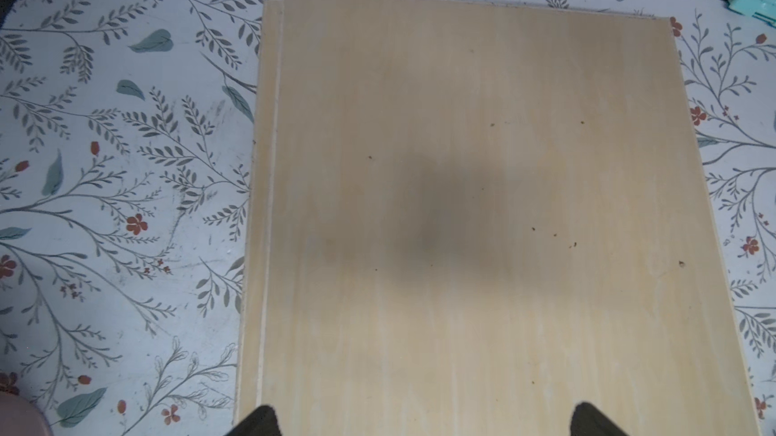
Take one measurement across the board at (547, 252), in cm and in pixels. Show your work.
Real size ≈ 29.8 cm
Opposite edges: (246, 252), (719, 252)
Size in the image = 719 - 246 = 473 px
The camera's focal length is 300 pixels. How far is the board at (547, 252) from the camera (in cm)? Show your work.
Depth = focal length * real size / size in the image = 300 * 29.8 / 473 = 18.9 cm
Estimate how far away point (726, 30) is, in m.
0.259
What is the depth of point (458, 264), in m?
0.183
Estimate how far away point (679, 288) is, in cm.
19.3
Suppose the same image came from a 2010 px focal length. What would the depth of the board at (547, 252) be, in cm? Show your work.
Depth = focal length * real size / size in the image = 2010 * 29.8 / 473 = 126.6 cm
